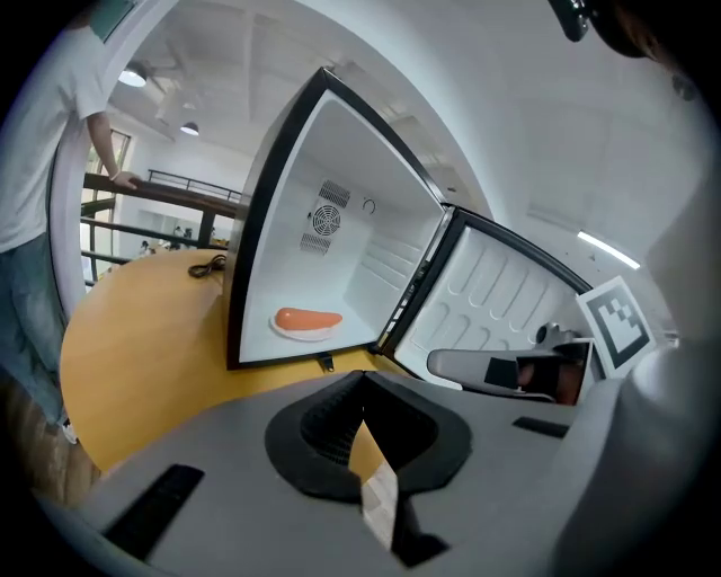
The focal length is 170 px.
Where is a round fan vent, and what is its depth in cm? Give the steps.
Location: (327, 219)
Endpoints: (326, 205), (326, 234)
Apparent span = 234 − 205 = 29 px
Actual span ≈ 8.2 cm
Distance from the camera = focal length × actual span ÷ apparent span = 170 × 8.2 ÷ 29 = 48.1 cm
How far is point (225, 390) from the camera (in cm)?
22.6
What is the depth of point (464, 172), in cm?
153.5
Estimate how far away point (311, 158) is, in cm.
34.0
